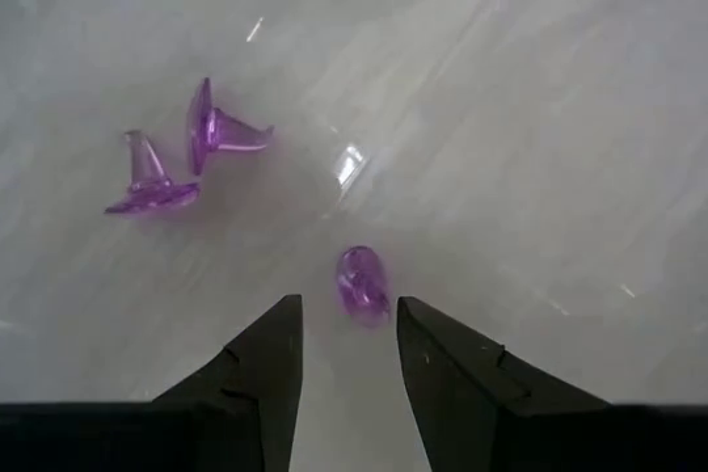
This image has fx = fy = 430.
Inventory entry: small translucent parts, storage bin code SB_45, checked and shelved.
Prompt: Give your best guess for how wide the small purple decoration located at (361,281) is.
Response: Approximately 15 millimetres.

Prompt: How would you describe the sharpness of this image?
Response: Slightly soft and blurry.

Prompt: Give me a length estimate for the small purple decoration located at (361,281).
Response: Approximately 24 millimetres.

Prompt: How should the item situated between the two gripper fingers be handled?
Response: It should be grasped gently and securely, as it is small and could slip from the fingers.

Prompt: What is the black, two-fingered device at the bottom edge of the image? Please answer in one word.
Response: Gripper

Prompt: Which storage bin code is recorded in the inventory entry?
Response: The recorded storage bin code is SB_45.

Prompt: Depth of the small purple decoration located at (361,281) from the viewer?
Response: Approximately 127 millimetres.

